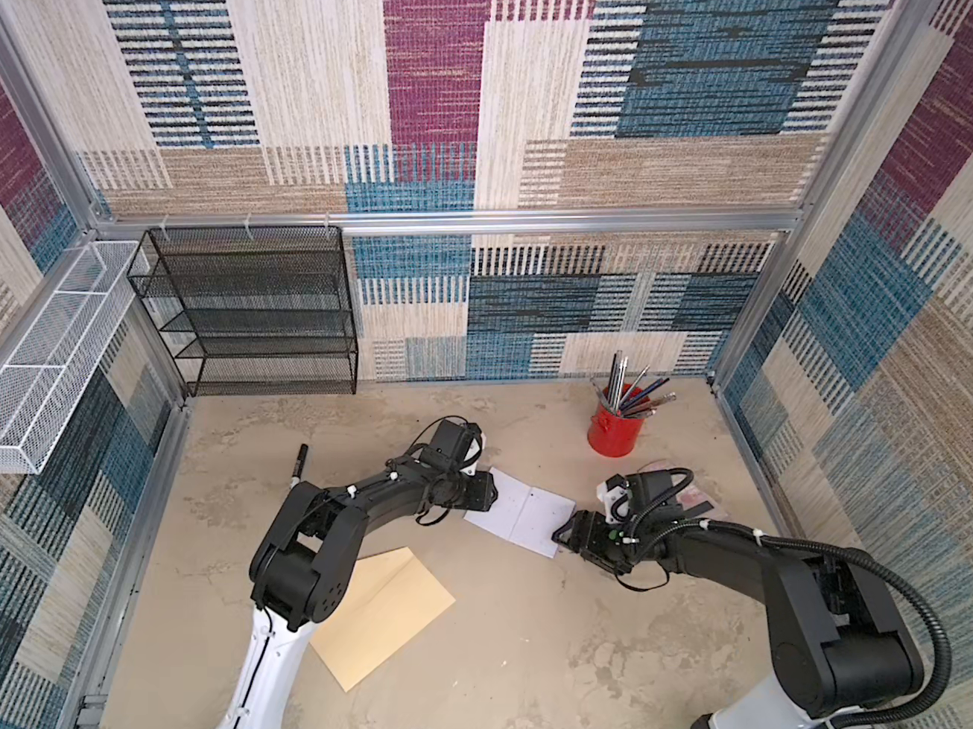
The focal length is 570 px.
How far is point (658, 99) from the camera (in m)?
0.825
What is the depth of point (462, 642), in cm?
87.8
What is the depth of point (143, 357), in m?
1.134
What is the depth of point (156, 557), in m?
0.976
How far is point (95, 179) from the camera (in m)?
0.900
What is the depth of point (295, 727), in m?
0.807
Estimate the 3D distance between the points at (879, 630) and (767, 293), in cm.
79.0
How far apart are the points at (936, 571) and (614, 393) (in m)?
0.524
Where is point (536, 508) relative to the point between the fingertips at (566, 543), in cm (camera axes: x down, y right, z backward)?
-5.0, -3.8, -7.3
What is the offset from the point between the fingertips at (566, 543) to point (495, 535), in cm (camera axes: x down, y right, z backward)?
-0.8, -11.6, -3.7
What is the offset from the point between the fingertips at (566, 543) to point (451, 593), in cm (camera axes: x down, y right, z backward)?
7.5, -19.6, 3.9
